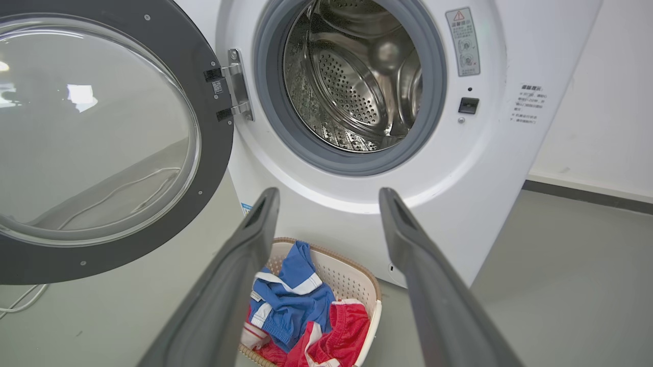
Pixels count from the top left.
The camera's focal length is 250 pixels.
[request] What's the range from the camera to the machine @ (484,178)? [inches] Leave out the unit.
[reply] 14.8
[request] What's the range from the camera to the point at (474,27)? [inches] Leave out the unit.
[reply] 11.7
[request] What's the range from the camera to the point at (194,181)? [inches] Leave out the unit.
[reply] 19.4
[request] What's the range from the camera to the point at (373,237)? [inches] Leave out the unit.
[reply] 21.9
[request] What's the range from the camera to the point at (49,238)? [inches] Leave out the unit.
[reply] 14.5
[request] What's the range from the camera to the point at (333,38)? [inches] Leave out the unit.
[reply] 29.1
